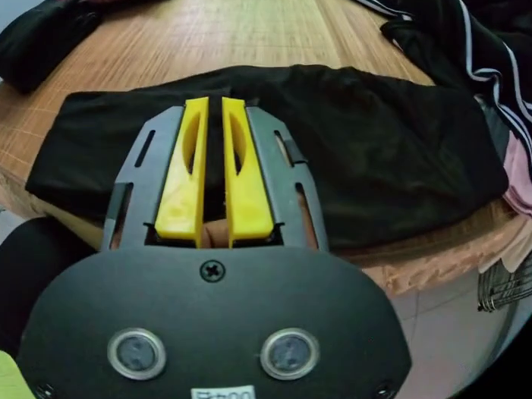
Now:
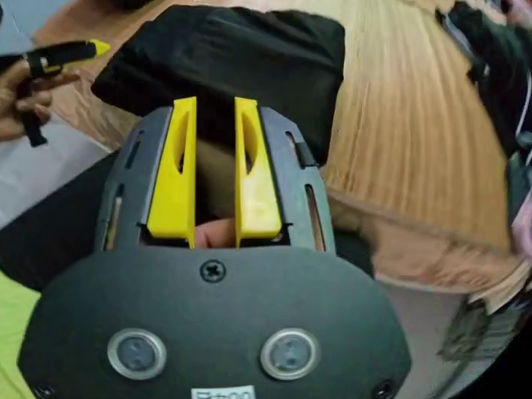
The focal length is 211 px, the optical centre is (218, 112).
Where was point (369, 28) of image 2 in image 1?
[241, 32]
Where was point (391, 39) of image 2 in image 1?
[268, 33]
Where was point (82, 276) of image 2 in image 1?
on the gripper
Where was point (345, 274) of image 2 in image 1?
on the gripper
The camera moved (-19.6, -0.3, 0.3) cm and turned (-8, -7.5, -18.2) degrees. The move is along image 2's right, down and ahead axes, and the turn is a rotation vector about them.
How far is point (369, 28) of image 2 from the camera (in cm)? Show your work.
Match in image 1: (241, 32)
Lens distortion: too large to triangulate
Depth by eye ≈ 41.3 cm
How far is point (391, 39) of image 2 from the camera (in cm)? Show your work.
Match in image 1: (268, 33)
Lens distortion: too large to triangulate
Depth by eye ≈ 39.0 cm
